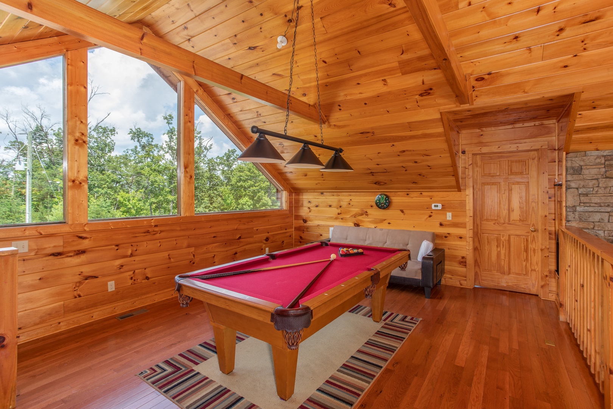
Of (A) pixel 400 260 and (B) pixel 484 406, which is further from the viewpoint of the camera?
(A) pixel 400 260

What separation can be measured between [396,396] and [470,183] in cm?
354

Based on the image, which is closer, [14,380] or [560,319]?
[14,380]

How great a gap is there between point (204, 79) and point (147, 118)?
5.46ft

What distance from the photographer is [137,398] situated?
211 centimetres

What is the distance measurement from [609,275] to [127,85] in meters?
4.80

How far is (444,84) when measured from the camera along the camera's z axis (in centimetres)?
335

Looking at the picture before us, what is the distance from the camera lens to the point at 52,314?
3.04 meters

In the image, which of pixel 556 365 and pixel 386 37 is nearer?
pixel 556 365

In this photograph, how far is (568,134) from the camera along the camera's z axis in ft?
11.5

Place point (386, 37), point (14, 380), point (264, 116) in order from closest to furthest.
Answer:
point (14, 380) < point (386, 37) < point (264, 116)

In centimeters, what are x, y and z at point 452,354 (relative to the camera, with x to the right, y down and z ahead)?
(129, 132, 271)

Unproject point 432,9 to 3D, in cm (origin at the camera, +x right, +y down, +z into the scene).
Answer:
(83, -129, 203)

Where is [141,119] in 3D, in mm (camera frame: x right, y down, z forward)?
(-2096, -1078, 3898)

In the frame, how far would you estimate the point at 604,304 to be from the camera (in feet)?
6.63

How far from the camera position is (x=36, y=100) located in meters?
3.02

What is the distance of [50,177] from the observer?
3.12 m

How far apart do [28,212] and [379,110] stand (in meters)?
3.95

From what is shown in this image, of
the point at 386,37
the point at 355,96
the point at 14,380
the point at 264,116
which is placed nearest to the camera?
the point at 14,380

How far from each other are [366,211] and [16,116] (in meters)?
4.77

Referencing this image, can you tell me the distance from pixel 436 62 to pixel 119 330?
4162mm

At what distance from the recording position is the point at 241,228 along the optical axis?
5.12 metres

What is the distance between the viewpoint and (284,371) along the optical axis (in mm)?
2004
